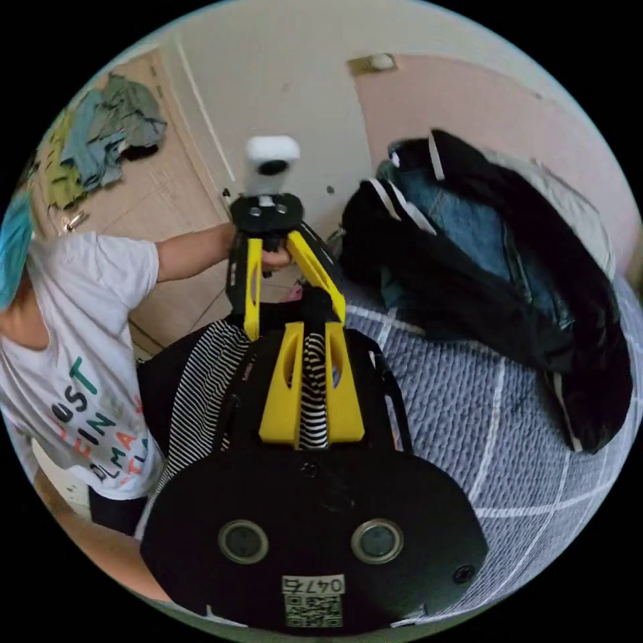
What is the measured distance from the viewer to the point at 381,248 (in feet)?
0.601

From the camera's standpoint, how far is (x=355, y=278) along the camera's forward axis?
0.233 metres

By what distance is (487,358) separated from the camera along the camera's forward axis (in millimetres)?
157

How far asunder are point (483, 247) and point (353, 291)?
0.165 metres

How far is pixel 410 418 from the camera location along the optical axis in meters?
0.150

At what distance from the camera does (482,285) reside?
0.128 m

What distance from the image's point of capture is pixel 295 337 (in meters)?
0.103

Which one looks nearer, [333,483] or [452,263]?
[333,483]

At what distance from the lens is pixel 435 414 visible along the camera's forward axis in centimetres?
14.5

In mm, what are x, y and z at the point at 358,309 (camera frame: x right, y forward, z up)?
(42, 223, 19)

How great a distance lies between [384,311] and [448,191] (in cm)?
16.5

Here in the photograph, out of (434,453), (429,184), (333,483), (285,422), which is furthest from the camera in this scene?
(429,184)

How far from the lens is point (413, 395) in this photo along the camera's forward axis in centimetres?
16.0

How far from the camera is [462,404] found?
14.2cm

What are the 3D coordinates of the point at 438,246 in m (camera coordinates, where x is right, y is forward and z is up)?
(0.103, 0.141, 0.070)

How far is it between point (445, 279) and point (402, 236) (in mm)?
58

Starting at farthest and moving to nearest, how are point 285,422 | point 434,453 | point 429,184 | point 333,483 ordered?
point 429,184, point 434,453, point 285,422, point 333,483

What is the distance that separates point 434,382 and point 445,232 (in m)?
0.147

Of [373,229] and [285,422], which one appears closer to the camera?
[285,422]

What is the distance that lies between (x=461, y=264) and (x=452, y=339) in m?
0.071

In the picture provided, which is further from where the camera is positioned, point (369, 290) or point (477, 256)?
point (369, 290)

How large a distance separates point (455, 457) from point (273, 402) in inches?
6.72

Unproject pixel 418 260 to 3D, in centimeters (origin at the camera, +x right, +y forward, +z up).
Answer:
(8.8, 15.5, 6.0)
